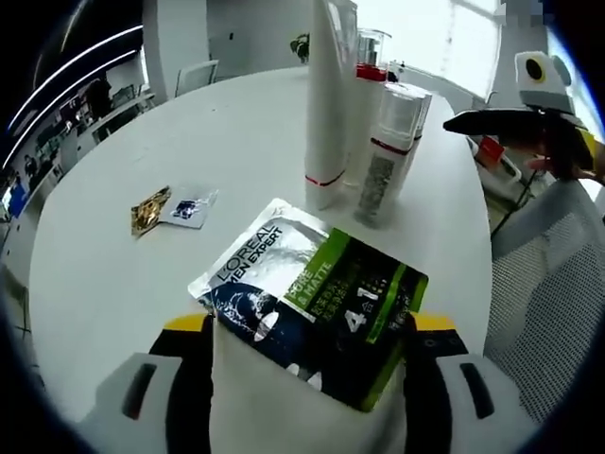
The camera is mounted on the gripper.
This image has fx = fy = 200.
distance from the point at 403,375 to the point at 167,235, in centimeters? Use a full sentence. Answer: The distance of the point at 403,375 from the point at 167,235 is about 24.0cm.
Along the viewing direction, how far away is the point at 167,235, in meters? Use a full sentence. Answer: In camera coordinates, the point at 167,235 has a depth of 0.168m.
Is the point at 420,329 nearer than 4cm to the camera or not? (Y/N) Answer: N
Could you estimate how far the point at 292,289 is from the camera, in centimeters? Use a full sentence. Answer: The camera is separated from the point at 292,289 by 13.7cm.
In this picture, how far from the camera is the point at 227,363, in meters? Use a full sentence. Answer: The point at 227,363 sits 0.104m from the camera.
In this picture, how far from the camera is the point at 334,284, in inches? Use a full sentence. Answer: From the viewpoint of this photo, the point at 334,284 is 5.6in away.
